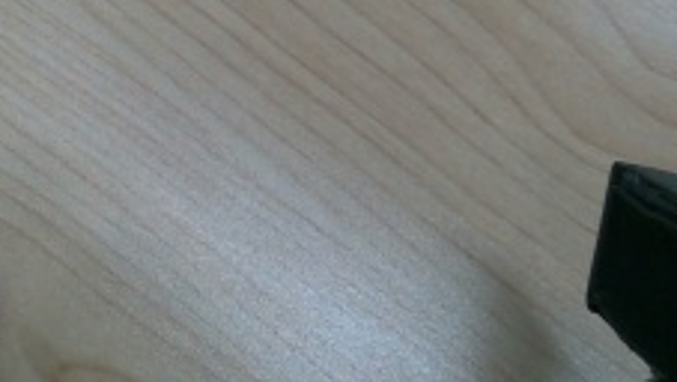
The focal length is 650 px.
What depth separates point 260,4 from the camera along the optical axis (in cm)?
13.5

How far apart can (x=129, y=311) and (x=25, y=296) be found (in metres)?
0.018

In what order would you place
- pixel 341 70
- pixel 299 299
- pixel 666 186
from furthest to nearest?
pixel 341 70, pixel 299 299, pixel 666 186

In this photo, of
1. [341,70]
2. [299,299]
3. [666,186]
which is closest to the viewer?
[666,186]

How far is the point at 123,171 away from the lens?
0.114m

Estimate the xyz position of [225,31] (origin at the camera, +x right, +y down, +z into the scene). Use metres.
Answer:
(-0.023, -0.033, 0.130)

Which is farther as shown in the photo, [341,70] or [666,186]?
[341,70]

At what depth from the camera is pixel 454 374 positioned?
111 mm

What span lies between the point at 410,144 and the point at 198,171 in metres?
0.041

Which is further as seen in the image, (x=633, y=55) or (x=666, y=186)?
(x=633, y=55)

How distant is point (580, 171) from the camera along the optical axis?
0.131 metres

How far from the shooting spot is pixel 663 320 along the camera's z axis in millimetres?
86

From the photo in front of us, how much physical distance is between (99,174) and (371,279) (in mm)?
52

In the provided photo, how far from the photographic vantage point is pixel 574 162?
131 mm

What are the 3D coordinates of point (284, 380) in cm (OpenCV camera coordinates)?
(-0.9, 3.0, 10.5)

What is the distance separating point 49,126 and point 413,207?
0.069m

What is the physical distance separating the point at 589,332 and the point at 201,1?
0.096m

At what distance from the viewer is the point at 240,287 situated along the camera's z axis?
109 mm

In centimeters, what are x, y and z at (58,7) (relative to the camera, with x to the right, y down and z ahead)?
(-5.8, -3.8, 12.6)

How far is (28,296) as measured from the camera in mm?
102

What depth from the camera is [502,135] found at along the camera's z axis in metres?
0.131

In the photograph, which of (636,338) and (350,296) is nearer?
(636,338)

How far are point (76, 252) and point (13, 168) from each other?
0.021 metres
